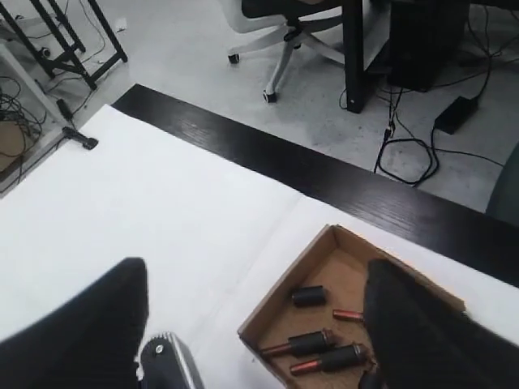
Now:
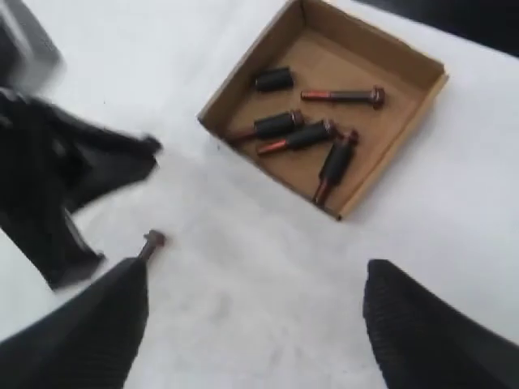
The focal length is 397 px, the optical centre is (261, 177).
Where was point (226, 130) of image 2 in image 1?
[262, 343]
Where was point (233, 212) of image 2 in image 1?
out of view
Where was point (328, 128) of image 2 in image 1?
[358, 353]
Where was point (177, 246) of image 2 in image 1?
out of view
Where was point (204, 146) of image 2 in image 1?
[240, 360]
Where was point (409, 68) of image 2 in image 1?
hidden
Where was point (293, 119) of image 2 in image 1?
[325, 339]
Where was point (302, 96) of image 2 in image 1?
[334, 315]
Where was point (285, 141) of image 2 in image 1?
[317, 361]
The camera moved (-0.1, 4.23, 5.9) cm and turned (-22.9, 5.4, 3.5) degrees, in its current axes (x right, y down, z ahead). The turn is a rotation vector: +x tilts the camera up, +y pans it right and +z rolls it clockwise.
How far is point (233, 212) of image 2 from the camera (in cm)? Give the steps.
In image 1: out of view, so can't triangulate
Depth by eye ~ 36.1 cm
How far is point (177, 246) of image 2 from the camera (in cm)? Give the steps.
In image 1: out of view, so can't triangulate
Depth by eye ~ 36.1 cm
